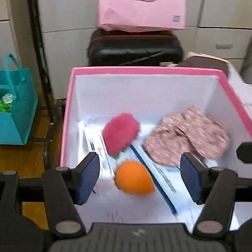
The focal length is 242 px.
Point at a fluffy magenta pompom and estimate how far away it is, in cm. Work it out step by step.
Location: (120, 132)
Endpoints: (108, 122), (130, 144)
Apparent size = sqrt((130 - 108)^2 + (144 - 122)^2) = 31 px
Physical size ≈ 4.1 cm
Depth = focal length * physical size / apparent size = 242 * 4.1 / 31 = 32.0 cm
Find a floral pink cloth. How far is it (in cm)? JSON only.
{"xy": [186, 136], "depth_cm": 29.4}
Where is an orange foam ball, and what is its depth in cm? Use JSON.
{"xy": [133, 178], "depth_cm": 26.9}
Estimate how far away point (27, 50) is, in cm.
115.0
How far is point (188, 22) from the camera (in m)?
1.044
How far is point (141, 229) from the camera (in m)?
0.061
